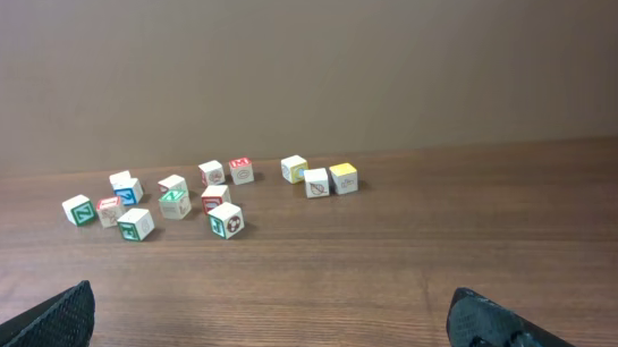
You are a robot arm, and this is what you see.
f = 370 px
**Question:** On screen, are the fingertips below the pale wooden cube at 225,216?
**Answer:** Yes.

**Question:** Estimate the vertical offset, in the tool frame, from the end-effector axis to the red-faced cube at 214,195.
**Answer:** Down: 0.162 m.

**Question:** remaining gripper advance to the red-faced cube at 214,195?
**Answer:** 0.358 m.

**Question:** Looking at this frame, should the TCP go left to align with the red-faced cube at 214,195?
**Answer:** Yes.

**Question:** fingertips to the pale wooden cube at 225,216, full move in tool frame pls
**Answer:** Left: 0.057 m, down: 0.162 m, forward: 0.307 m.

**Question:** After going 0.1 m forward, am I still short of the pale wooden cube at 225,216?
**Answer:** Yes.

